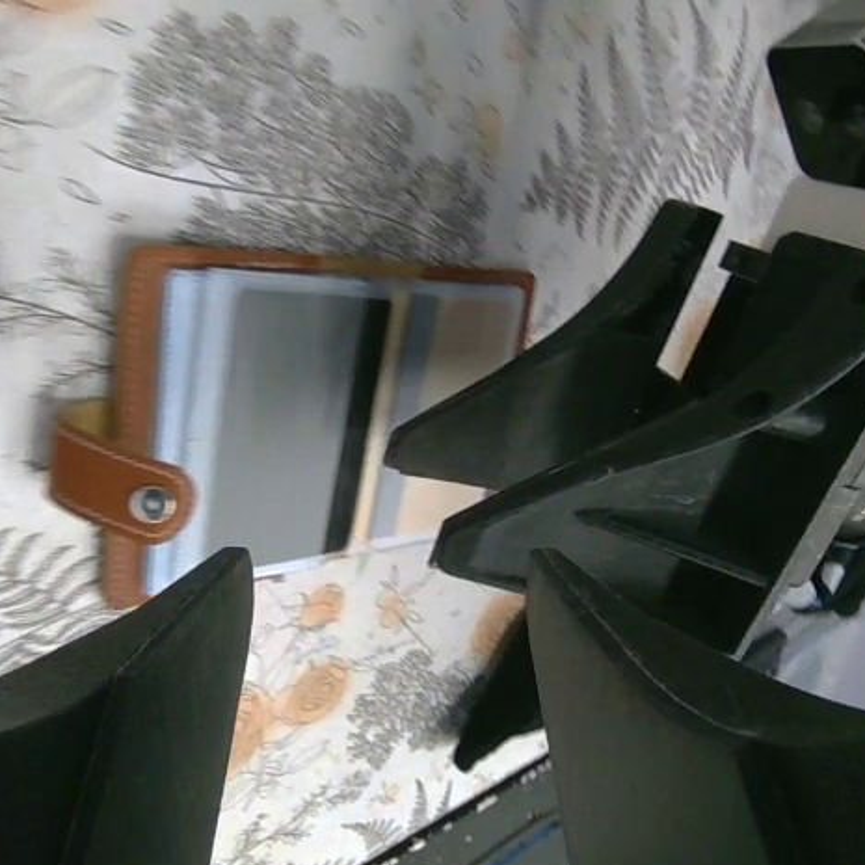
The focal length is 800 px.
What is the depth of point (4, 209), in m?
0.18
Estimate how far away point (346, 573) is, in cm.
29.4
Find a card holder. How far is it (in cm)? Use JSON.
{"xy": [287, 352], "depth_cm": 22.8}
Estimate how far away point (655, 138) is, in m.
0.32
